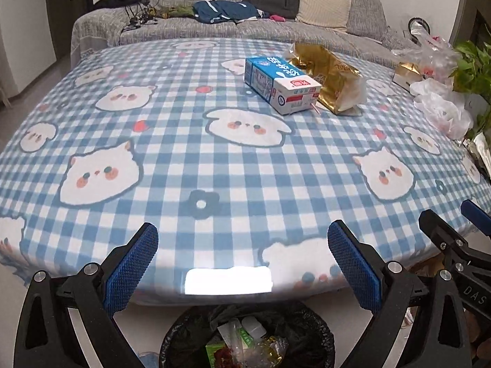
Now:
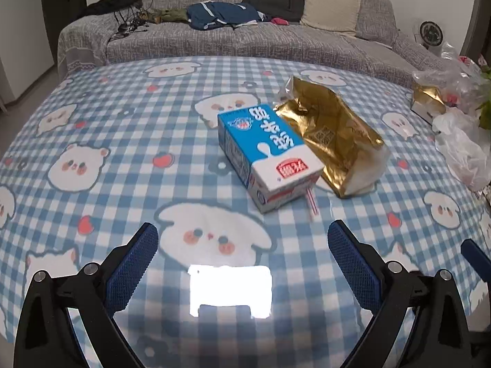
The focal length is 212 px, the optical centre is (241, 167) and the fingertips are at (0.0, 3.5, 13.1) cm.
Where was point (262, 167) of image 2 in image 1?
[281, 80]
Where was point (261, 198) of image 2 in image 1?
[282, 100]
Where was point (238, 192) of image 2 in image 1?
[263, 104]
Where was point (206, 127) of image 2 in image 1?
[232, 74]
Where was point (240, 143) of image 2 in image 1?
[264, 70]
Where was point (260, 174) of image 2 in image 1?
[280, 83]
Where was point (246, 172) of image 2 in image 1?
[268, 89]
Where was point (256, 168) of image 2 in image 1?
[277, 80]
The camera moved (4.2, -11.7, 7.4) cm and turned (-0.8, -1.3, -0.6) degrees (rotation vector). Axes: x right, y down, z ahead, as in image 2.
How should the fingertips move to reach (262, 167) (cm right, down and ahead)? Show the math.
In image 1: (281, 80)
Lens distortion: too large to triangulate
Estimated depth ≈ 18.3 cm
Right of the camera = (x − centre x) × depth / focal length = (262 − 241) × 18.3 / 212 = 1.8 cm
Down from the camera = (y − centre y) × depth / focal length = (167 − 167) × 18.3 / 212 = 0.0 cm
Offset = (right, down, depth) − fingertips = (1.8, 0.0, 18.3) − (0.0, 3.5, 13.1) = (1.8, -3.5, 5.2) cm
Between the fingers? no
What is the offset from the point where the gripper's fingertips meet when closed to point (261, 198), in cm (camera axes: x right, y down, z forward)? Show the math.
In image 1: (282, 100)
Lens distortion: small
Corrected for the turn = (282, 100) rotated by (0.8, 1.3, 0.6) degrees = (288, 97)
Shift in y = 97 − 198 = -101 px
Pixels from centre = 97 − 167 = -70 px
Depth = (focal length × move down − pixels from centre × move ahead) / shift = (212 × (-11.7) − (-70) × 7.4) / (-101) = (-2480.4 − (-518)) / (-101) = -1962.4 / (-101) = 19.4 cm
Right of the camera = (x − centre x) × depth / focal length = (261 − 241) × 19.4 / 212 = 1.8 cm
Down from the camera = (y − centre y) × depth / focal length = (198 − 167) × 19.4 / 212 = 2.8 cm
Offset = (right, down, depth) − fingertips = (1.8, 2.8, 19.4) − (0.0, 3.5, 13.1) = (1.8, -0.7, 6.3) cm
Between the fingers? no
